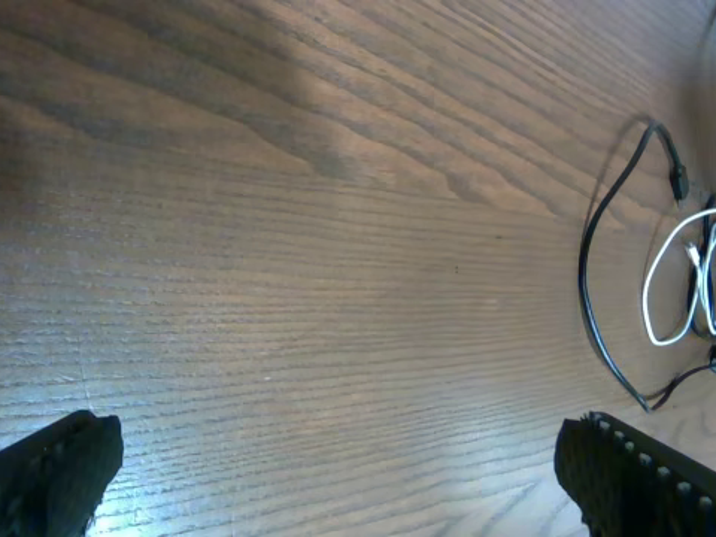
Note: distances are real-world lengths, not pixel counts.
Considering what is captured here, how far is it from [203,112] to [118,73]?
1.14 inches

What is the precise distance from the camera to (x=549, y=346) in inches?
12.94

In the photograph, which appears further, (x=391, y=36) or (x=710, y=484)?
(x=391, y=36)

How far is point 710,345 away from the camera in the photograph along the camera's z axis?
539 mm

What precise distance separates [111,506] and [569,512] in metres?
0.340

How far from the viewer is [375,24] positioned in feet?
0.690

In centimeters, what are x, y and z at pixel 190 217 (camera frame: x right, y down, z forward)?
(-5.9, -1.8, 16.9)

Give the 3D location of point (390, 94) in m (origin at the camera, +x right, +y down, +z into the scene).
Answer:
(0.014, -0.079, 0.219)

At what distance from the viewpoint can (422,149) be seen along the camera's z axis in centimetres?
23.6

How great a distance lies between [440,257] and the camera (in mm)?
251

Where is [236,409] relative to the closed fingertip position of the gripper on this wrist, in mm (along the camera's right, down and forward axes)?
(-43, 21, 92)

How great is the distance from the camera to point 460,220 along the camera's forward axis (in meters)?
0.258

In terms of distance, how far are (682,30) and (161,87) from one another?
0.443m

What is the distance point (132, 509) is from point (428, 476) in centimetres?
15.6

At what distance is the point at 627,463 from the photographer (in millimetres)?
81

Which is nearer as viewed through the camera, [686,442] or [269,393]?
[269,393]

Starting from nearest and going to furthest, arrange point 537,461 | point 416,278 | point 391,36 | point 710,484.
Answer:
point 710,484, point 391,36, point 416,278, point 537,461

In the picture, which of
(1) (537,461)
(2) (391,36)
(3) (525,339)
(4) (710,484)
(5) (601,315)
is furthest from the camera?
(5) (601,315)

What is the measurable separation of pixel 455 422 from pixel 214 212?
18.1 centimetres

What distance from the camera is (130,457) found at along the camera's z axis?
164 millimetres

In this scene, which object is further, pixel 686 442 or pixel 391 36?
pixel 686 442

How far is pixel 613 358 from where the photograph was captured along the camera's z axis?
393mm

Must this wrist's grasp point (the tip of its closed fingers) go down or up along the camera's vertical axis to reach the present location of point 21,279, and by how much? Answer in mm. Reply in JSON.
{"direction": "up", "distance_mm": 30}

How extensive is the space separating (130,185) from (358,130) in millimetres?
98

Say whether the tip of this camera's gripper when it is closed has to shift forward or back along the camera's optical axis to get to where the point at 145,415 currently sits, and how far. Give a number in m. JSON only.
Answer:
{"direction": "forward", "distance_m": 0.071}

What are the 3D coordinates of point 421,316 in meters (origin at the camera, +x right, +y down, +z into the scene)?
(0.032, 0.025, 0.247)

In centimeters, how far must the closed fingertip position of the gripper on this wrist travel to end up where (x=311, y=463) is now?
13.0
